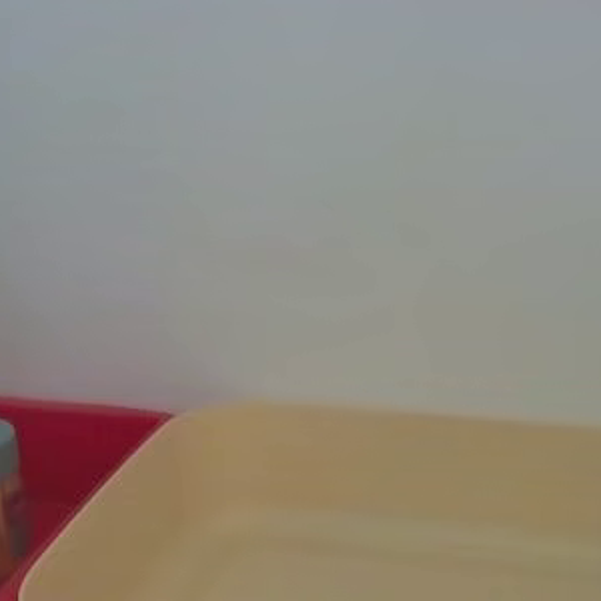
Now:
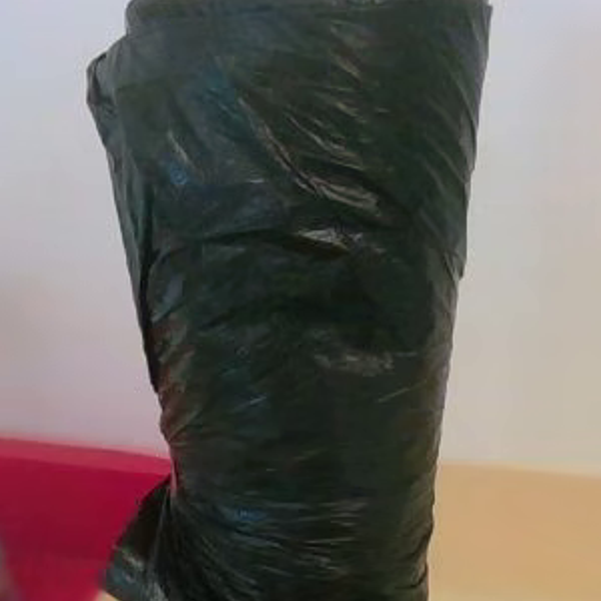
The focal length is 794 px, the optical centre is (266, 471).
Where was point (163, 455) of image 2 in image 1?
[142, 414]
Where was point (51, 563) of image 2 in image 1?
[35, 506]
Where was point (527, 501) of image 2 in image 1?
[427, 439]
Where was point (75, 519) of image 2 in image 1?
[63, 464]
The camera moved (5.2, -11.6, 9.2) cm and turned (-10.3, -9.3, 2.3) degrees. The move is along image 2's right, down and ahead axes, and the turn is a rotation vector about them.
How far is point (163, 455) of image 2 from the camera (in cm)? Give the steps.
Same point in image 1: (142, 414)
Lens distortion: small
Corrected for the turn = (142, 414) rotated by (10.3, 9.3, -2.3) degrees = (265, 271)
Shift in y = 271 - 455 = -184 px
Pixels from centre = 271 - 471 = -200 px
Depth = (focal length * move down - pixels from centre * move ahead) / shift = (794 * (-11.6) - (-200) * 9.2) / (-184) = (-9210.4 - (-1840)) / (-184) = -7370.4 / (-184) = 40.1 cm
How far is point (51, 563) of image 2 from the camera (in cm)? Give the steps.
Same point in image 1: (35, 506)
Lens distortion: small
Corrected for the turn = (35, 506) rotated by (10.3, 9.3, -2.3) degrees = (167, 370)
Shift in y = 370 - 563 = -193 px
Pixels from centre = 370 - 471 = -101 px
Depth = (focal length * move down - pixels from centre * move ahead) / shift = (794 * (-11.6) - (-101) * 9.2) / (-193) = (-9210.4 - (-929.2)) / (-193) = -8281.2 / (-193) = 42.9 cm
